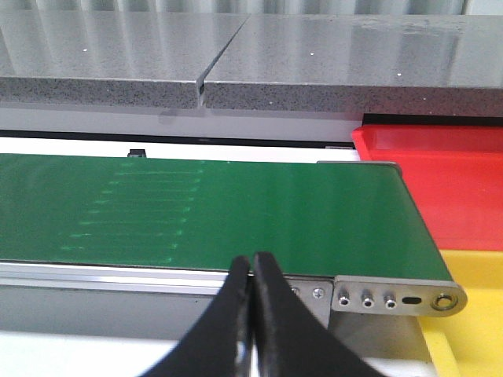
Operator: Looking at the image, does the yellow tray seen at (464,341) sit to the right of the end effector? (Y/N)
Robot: Y.
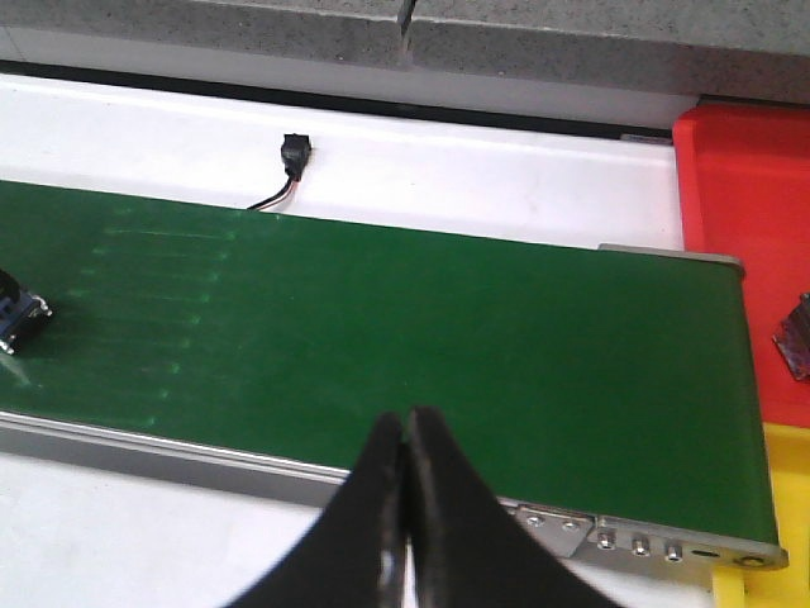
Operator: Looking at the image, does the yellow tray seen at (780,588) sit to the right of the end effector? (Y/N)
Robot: Y.
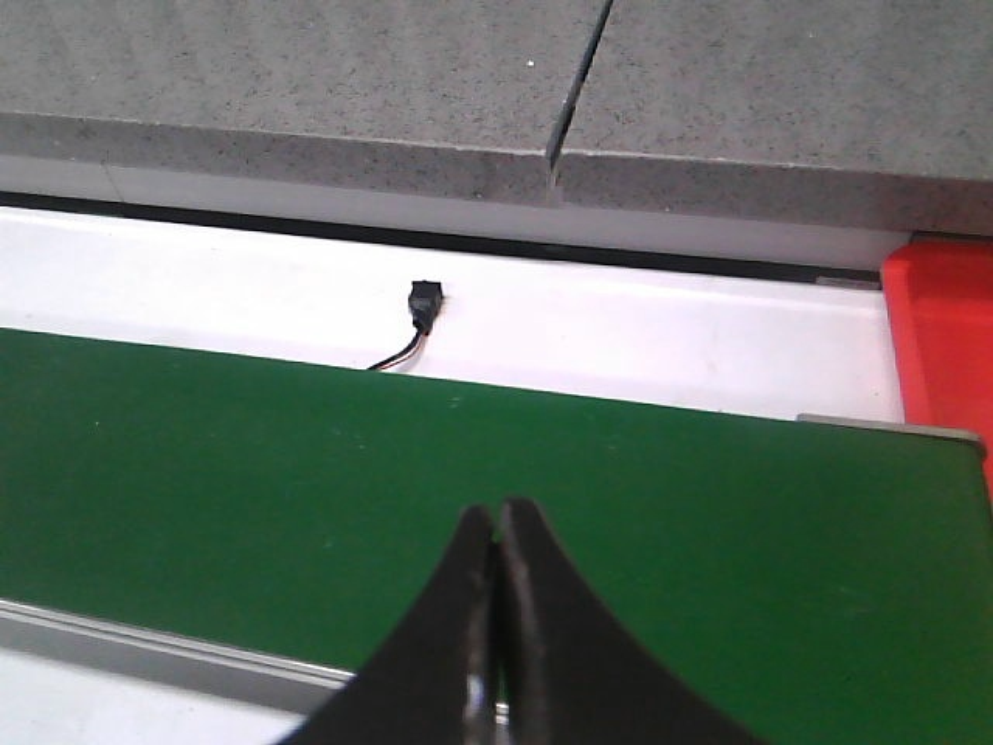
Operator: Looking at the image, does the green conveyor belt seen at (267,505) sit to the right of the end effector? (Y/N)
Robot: N.
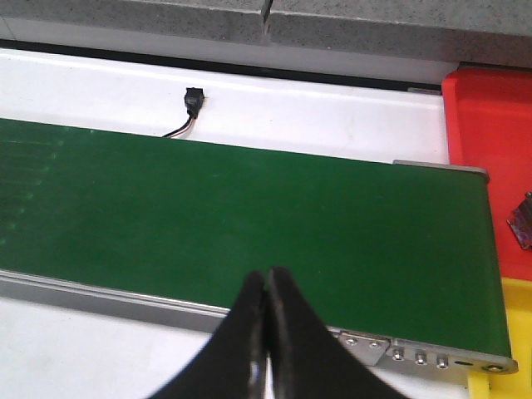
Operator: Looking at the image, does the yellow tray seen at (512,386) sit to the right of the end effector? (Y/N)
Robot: Y.
